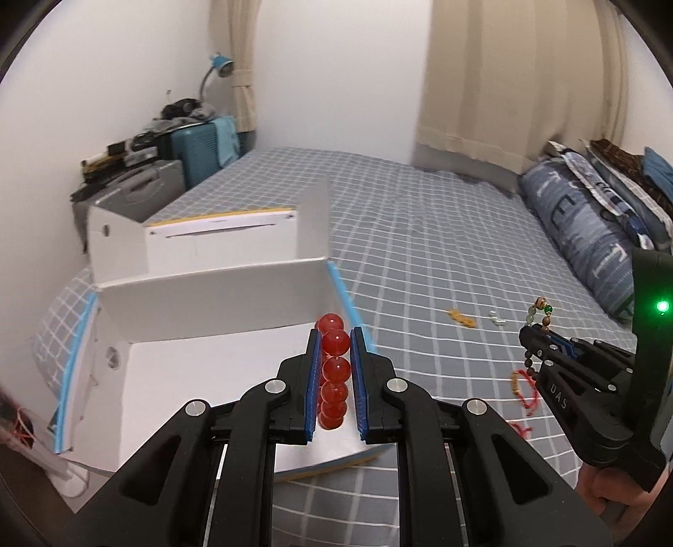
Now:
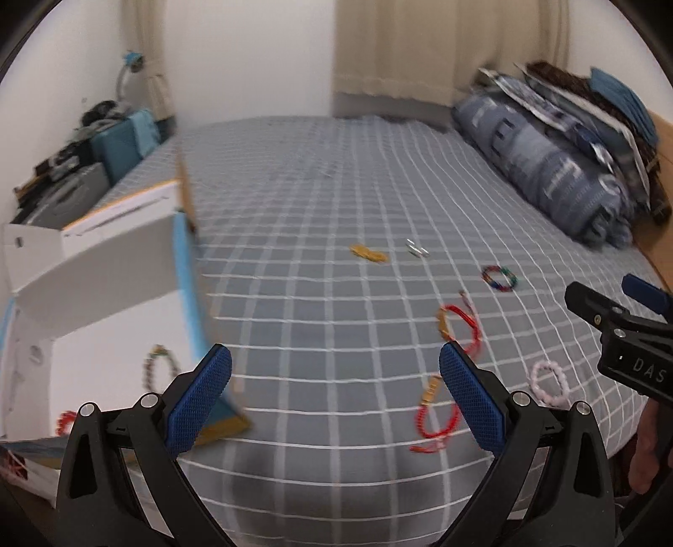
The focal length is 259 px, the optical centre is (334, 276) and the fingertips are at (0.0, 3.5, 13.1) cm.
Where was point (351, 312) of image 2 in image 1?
[454, 368]
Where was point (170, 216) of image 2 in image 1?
[323, 262]
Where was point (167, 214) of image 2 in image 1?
[319, 258]
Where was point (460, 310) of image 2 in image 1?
[526, 374]
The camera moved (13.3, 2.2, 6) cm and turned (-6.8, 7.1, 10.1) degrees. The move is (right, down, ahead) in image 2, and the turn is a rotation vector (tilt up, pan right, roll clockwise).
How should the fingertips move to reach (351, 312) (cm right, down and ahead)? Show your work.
Same point in image 1: (454, 368)
Lens distortion: too large to triangulate
Depth ≈ 31.6 cm
Right of the camera = (x − centre x) × depth / focal length = (351 − 334) × 31.6 / 259 = 2.1 cm
Down from the camera = (y − centre y) × depth / focal length = (312 − 276) × 31.6 / 259 = 4.4 cm
From the fingertips = (right, down, depth) − fingertips = (2.1, 4.4, 31.6) − (0.0, 3.5, 13.1) = (2.1, 0.9, 18.5) cm
Between the fingers? no
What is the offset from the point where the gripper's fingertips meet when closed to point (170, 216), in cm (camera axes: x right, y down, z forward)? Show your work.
Same point in image 1: (323, 262)
Lens distortion: too large to triangulate
Depth ≈ 25.9 cm
Right of the camera ≈ -19.5 cm
Down from the camera ≈ -7.1 cm
From the fingertips = (right, down, depth) − fingertips = (-19.5, -7.1, 25.9) − (0.0, 3.5, 13.1) = (-19.5, -10.6, 12.8) cm
Between the fingers? no
